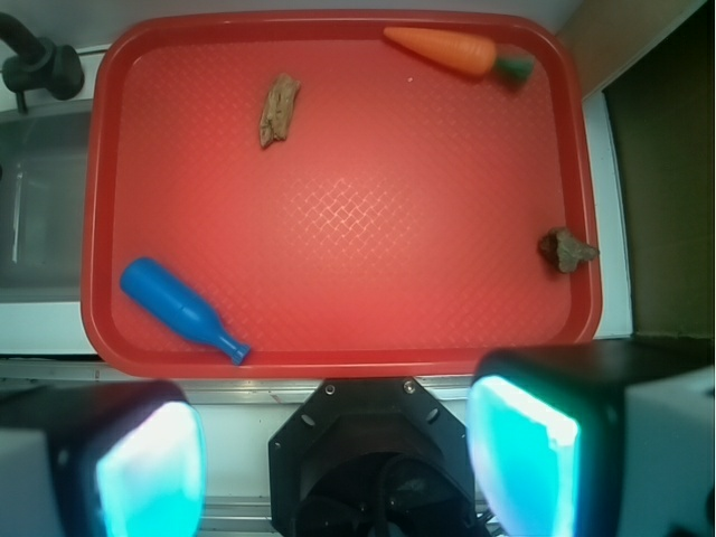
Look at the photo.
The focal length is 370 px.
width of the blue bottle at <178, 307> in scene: 3.4 cm
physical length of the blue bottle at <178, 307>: 11.3 cm
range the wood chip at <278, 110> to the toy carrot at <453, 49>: 15.7 cm
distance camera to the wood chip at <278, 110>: 29.4 cm
